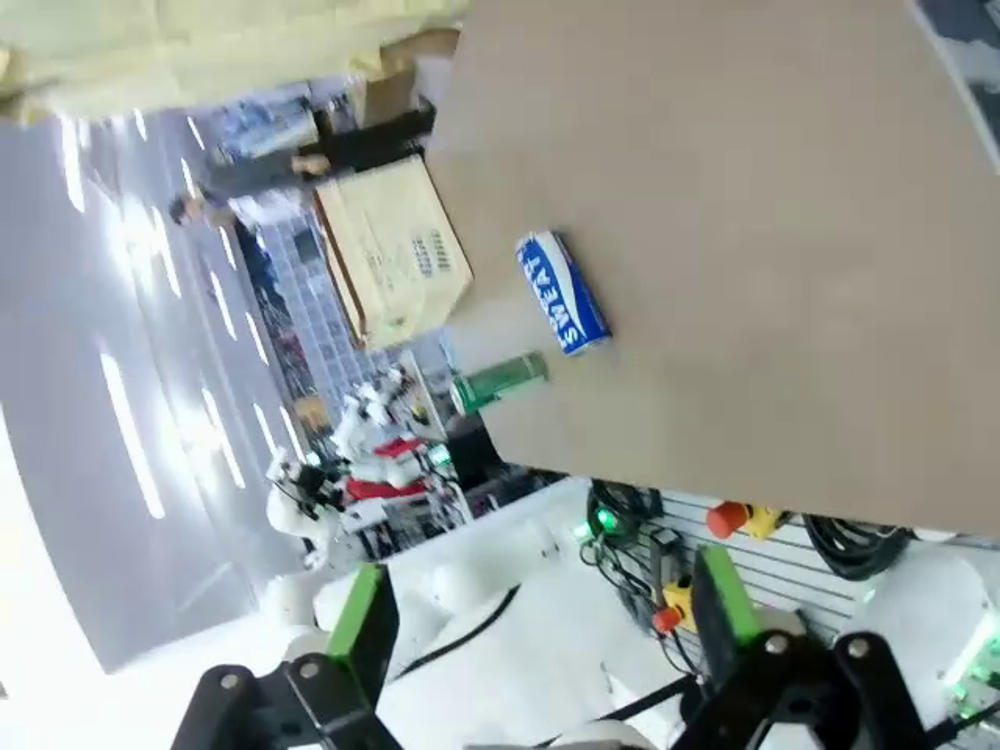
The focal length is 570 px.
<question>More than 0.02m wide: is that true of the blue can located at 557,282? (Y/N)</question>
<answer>Y</answer>
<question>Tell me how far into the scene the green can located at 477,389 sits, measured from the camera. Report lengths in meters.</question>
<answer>0.726m</answer>
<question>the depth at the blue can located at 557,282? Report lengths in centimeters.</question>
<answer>55.1cm</answer>
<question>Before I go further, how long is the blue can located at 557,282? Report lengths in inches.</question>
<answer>5.1in</answer>
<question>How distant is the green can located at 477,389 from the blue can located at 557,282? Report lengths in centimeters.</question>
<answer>22.3cm</answer>
